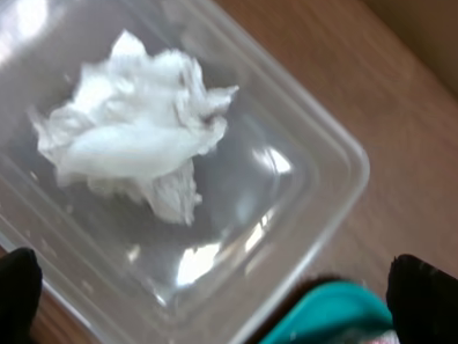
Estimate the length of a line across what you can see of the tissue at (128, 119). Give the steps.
Physical size ≈ 12.1 cm
Edges: (102, 195), (150, 57)
Size in the image = √((150 - 102)² + (195 - 57)²) = 146 px
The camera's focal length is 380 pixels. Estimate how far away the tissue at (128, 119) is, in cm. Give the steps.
Depth = focal length · physical size / size in the image = 380 · 12.1 / 146 = 31.5 cm
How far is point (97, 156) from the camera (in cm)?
27.9
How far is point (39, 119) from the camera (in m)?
0.313
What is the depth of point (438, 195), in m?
0.348
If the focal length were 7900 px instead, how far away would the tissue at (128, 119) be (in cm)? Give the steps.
Depth = focal length · physical size / size in the image = 7900 · 12.1 / 146 = 654.7 cm
